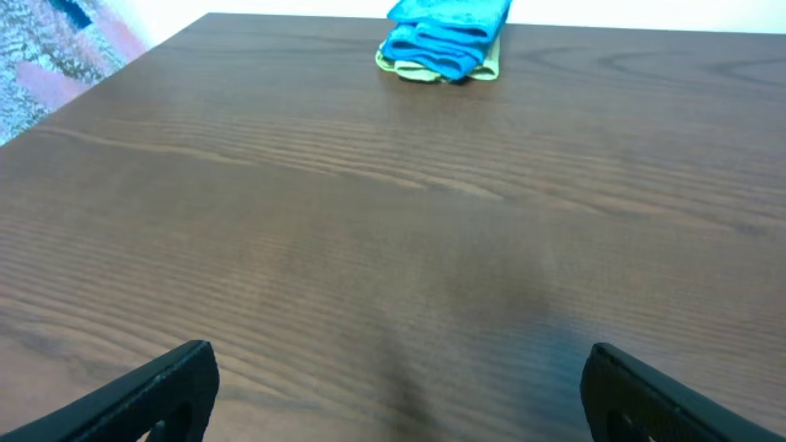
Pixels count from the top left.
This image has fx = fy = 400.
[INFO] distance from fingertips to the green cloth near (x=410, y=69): 39.6cm
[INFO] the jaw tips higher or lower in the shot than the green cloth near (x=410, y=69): lower
